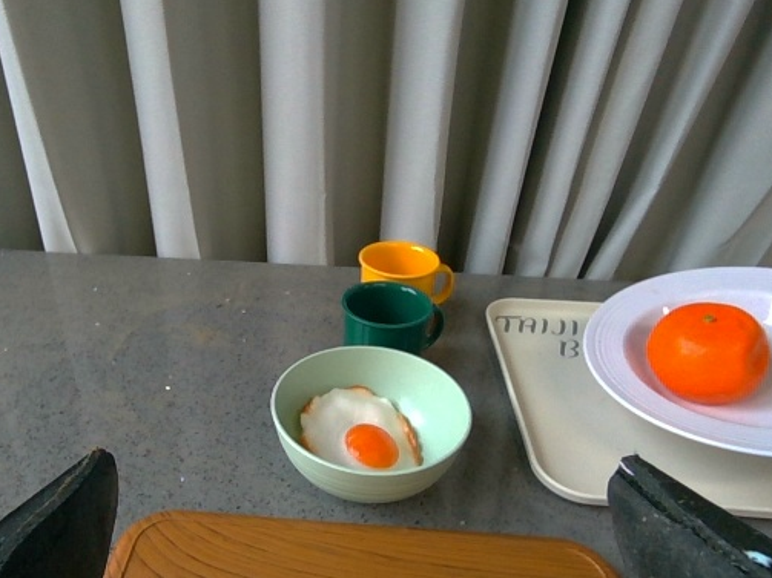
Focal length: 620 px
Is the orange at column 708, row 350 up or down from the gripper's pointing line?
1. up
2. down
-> 2
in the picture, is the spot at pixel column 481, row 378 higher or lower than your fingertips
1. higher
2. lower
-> 1
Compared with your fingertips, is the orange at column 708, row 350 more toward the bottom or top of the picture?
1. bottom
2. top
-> 2
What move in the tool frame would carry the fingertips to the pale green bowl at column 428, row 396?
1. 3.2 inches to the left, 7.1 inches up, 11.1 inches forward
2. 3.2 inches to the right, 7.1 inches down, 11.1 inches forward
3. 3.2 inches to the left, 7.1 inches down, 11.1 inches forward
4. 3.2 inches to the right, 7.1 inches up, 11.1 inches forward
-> 2
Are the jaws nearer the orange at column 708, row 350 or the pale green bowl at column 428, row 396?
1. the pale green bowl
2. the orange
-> 1
